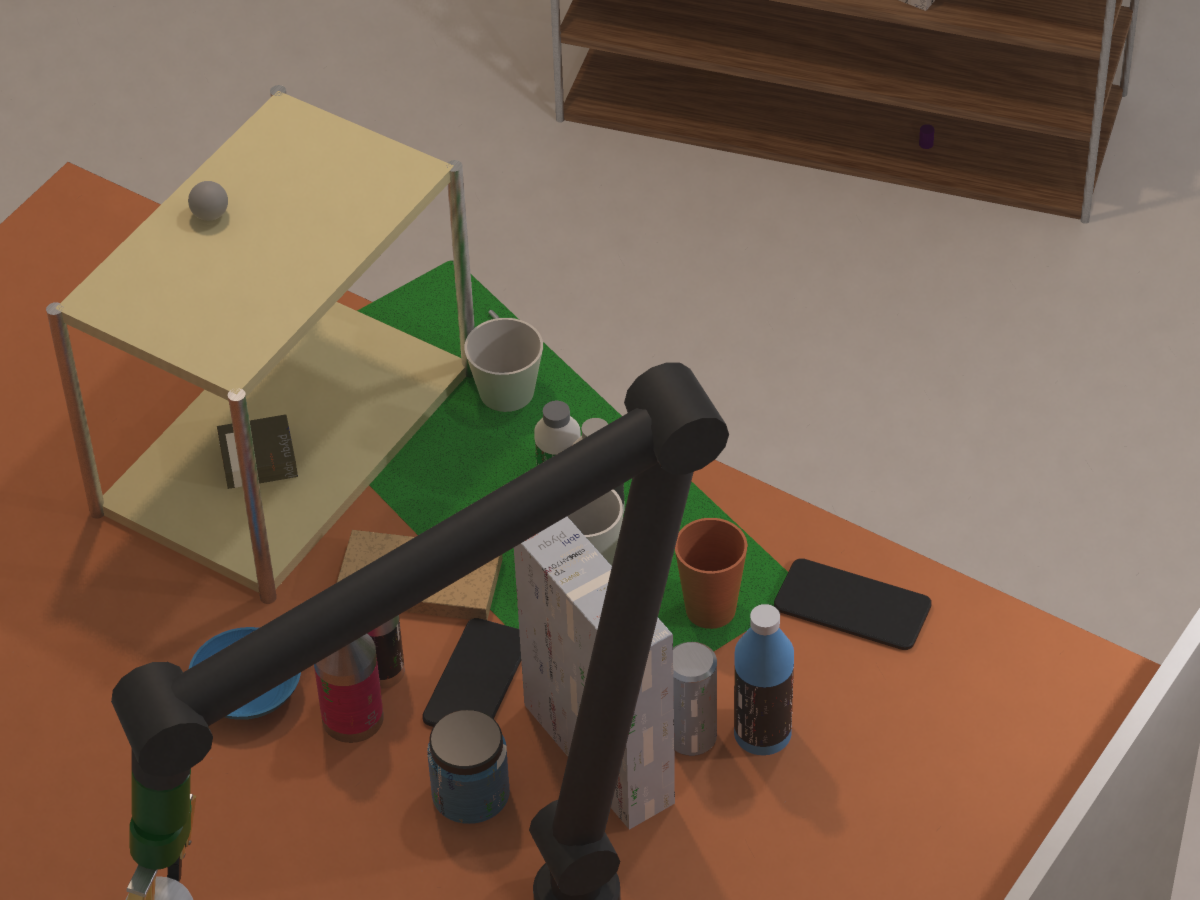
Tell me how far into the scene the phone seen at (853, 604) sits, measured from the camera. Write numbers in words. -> Twelve feet.
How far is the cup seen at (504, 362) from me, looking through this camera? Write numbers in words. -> Thirteen feet.
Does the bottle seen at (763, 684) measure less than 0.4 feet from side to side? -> Yes.
